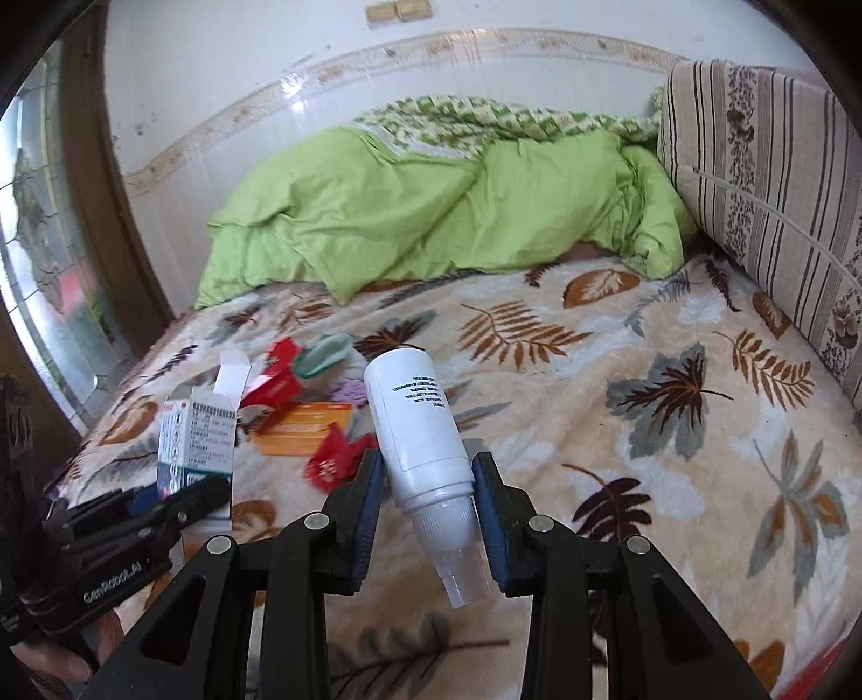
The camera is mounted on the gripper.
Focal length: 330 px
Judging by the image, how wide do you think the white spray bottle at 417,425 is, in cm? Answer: Something like 3cm.
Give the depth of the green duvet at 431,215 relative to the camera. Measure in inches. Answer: 21in from the camera.
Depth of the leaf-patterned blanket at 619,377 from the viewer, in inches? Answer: The depth is 11in.
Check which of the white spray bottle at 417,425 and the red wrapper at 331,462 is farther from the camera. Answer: The farther one is the red wrapper.
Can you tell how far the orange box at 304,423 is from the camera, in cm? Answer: The depth is 29cm.
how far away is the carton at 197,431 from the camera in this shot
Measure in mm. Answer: Around 152mm.
